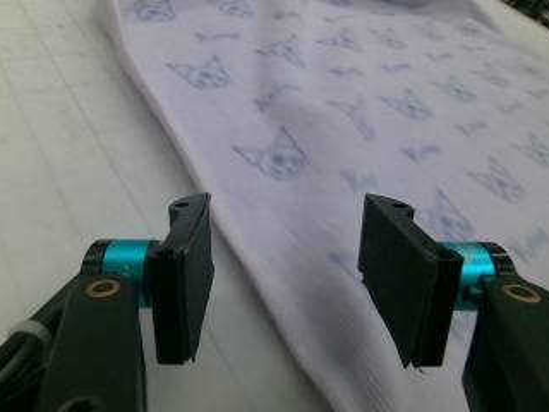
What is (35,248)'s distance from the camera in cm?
10.5

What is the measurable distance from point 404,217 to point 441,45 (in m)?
0.26

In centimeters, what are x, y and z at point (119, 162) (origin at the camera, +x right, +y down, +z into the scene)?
(-5.7, -1.6, 13.4)

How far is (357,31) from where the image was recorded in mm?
259

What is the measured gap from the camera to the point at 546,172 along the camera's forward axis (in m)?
0.22

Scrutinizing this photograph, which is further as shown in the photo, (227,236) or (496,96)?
(496,96)

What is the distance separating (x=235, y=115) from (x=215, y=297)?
0.09 metres

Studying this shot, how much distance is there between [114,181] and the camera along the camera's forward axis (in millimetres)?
128

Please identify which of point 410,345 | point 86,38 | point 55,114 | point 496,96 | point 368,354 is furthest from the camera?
point 496,96

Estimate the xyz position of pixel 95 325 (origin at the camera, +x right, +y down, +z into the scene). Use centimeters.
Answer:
(-2.8, 1.9, 5.6)

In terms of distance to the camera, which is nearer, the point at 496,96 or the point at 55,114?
the point at 55,114

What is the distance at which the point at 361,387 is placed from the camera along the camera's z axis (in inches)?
4.24

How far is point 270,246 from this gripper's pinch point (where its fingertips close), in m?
0.02

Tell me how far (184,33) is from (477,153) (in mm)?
170

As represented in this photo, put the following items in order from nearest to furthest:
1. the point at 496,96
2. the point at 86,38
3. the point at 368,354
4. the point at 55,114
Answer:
1. the point at 368,354
2. the point at 55,114
3. the point at 86,38
4. the point at 496,96

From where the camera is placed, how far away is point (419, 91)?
0.23 meters

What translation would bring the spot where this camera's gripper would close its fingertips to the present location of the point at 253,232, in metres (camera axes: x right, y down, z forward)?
(-0.010, 0.002, 0.012)

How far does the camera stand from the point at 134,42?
178 millimetres

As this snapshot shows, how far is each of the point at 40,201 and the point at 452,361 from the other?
0.13 m

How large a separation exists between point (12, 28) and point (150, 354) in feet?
0.55

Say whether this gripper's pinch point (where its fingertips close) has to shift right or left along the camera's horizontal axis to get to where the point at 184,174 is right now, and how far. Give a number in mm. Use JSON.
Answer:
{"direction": "left", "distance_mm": 36}

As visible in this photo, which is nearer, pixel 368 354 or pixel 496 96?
pixel 368 354

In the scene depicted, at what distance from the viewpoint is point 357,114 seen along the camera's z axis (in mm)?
195

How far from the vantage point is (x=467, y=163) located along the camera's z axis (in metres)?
0.20

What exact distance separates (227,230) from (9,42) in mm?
136

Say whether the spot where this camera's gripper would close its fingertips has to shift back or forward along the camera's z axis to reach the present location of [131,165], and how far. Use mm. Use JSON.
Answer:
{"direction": "forward", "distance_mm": 20}

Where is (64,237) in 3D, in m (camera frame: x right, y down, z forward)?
(-0.064, 0.010, 0.109)
